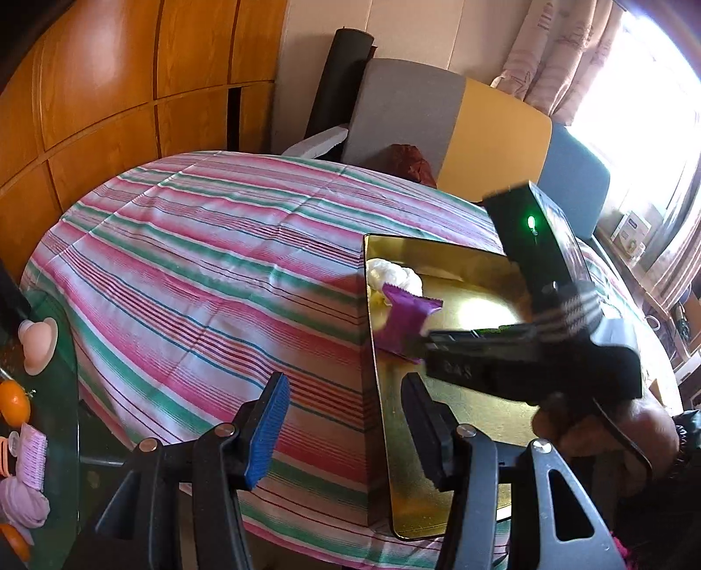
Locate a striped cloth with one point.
(197, 263)

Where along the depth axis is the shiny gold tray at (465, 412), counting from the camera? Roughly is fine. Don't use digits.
two hundred eight millimetres

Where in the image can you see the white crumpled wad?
(394, 274)

